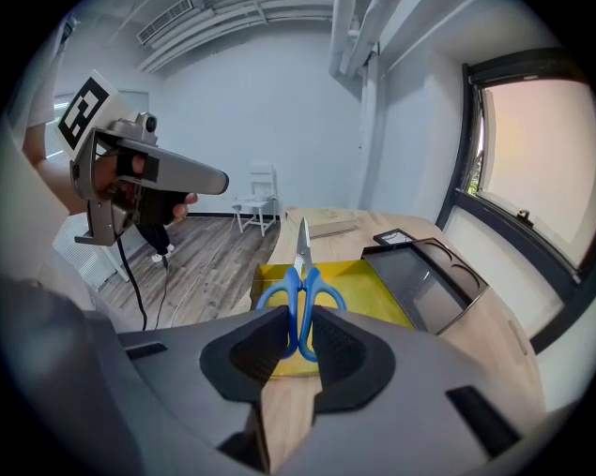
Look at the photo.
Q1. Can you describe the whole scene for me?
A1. A gripper with black fingers is holding blue-handled scissors over a yellow tray on a light wooden table, with a dark flat tray-like item beside it. On the left, a person holds another grey handheld device with a black-and-white square marker on it. The room has pale walls, a wood-look floor, a white chair in the background and a dark-framed window on the right.

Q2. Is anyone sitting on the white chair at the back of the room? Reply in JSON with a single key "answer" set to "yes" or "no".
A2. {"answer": "no"}

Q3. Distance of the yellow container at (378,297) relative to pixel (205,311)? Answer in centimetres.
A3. Looks like 121.7 centimetres.

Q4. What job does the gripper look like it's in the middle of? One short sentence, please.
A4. It seems to be picking up or putting down a pair of scissors at a yellow tray.

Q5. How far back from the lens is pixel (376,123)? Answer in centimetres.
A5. Somewhere near 107.6 centimetres.

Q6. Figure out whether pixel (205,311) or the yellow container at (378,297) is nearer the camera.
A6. The yellow container at (378,297) is nearer.

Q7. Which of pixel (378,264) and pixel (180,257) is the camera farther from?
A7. Pixel (180,257) is deeper.

